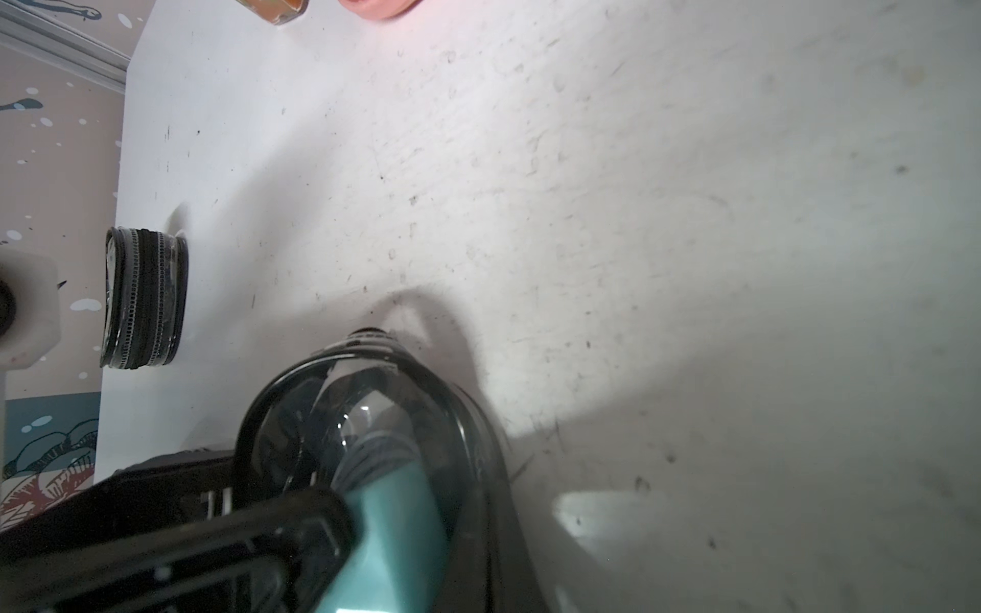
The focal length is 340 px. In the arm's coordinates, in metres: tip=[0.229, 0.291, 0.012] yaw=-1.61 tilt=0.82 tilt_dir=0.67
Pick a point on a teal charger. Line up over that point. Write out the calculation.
Teal charger: at (395, 530)
Going straight down, the gripper lands at: (501, 491)
Error right in the picture ≈ -0.012 m
Error up in the picture ≈ -0.001 m
Picture right, in the arm's axes = (cos(yaw), sin(yaw)) = (cos(-1.61), sin(-1.61)) = (-0.039, -0.999)
Picture up, in the arm's axes = (-sin(yaw), cos(yaw)) = (0.999, -0.039)
Move = error right · picture right + error up · picture up = -0.012 · (-0.039, -0.999) + (-0.001) · (0.999, -0.039) = (-0.001, 0.012) m
New position = tip + move = (0.229, 0.291) + (-0.001, 0.012) = (0.228, 0.303) m
Length of the move = √((-0.001)² + 0.012²) = 0.012 m
Lined up to begin with (within 0.02 m)? 0.012 < 0.02, so yes
